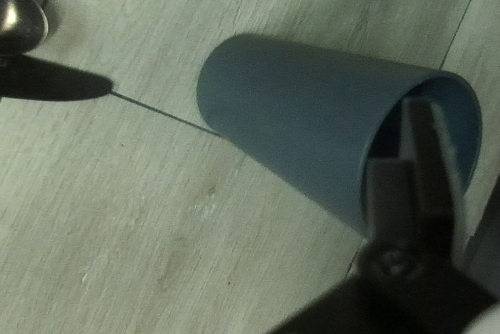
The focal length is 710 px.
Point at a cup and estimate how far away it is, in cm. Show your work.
Pixel: (310, 104)
Opposite edges: (320, 205), (350, 54)
Size in the image = sqrt((350 - 320)^2 + (205 - 54)^2) = 154 px
Actual size ≈ 7.4 cm
Distance from the camera = focal length * actual size / size in the image = 710 * 7.4 / 154 = 34.1 cm
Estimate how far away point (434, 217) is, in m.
0.11
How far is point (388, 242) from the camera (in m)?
0.11
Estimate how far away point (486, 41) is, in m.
0.60
